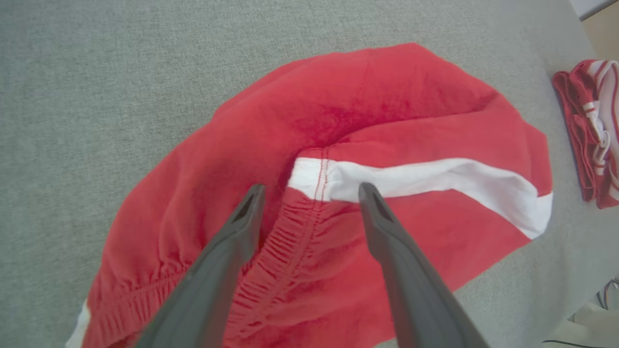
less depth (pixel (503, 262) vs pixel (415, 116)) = pixel (415, 116)
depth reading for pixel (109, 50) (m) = 0.144
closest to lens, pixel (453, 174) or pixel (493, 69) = pixel (453, 174)
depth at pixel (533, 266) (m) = 0.226
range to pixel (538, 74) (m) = 0.262
